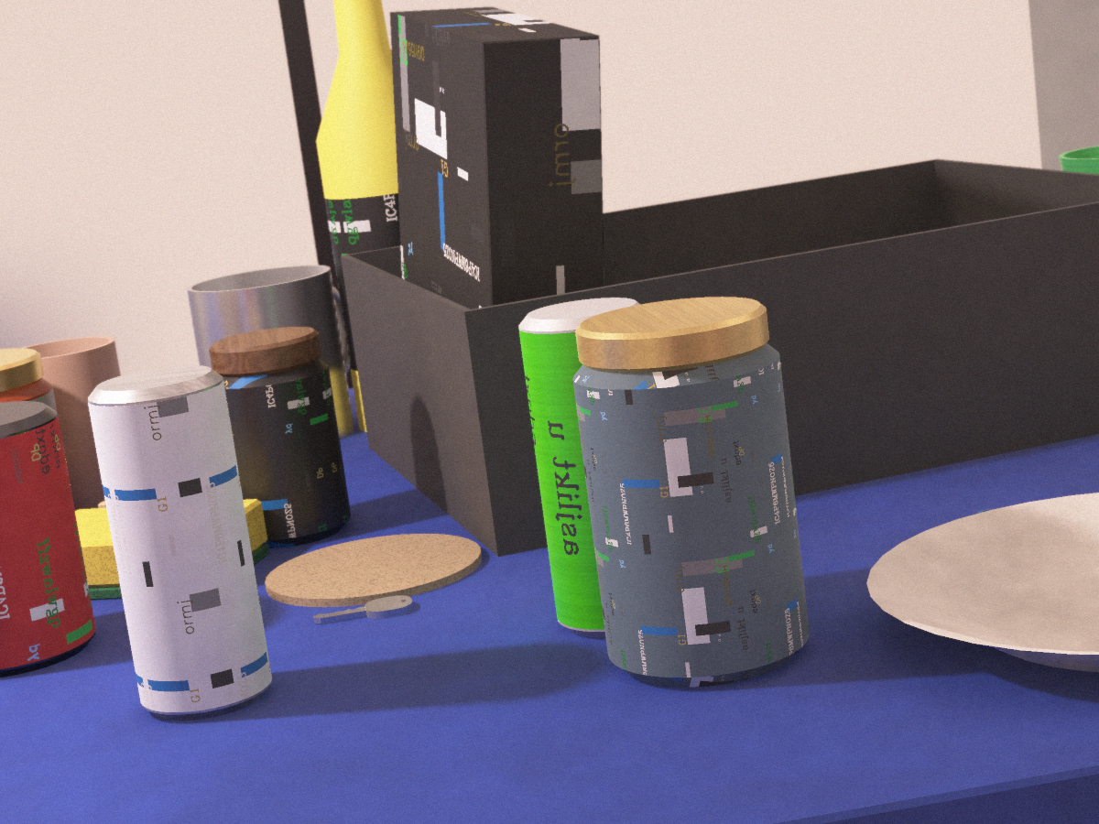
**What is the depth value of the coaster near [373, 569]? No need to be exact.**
993 millimeters

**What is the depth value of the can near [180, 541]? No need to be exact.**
806 millimeters

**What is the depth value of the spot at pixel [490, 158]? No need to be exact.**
1034 millimeters

